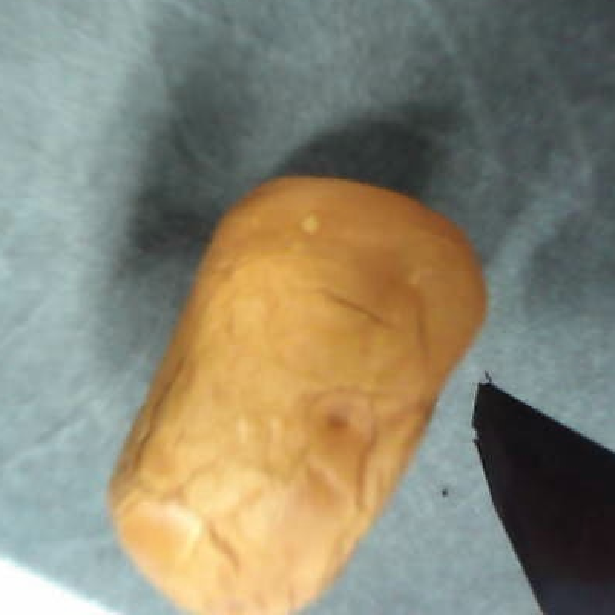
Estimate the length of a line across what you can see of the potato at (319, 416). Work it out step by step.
Actual span ≈ 4.3 cm
Edges: (172, 339), (407, 462)
Apparent span = sqrt((407 - 172)^2 + (462 - 339)^2) = 265 px
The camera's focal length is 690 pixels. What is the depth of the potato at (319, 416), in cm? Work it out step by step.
Distance from the camera = focal length * actual span / apparent span = 690 * 4.3 / 265 = 11.2 cm
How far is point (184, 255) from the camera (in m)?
0.16
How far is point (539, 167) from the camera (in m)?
0.14
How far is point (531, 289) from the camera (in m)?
0.15
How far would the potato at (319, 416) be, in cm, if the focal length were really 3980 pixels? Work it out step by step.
Distance from the camera = focal length * actual span / apparent span = 3980 * 4.3 / 265 = 64.6 cm
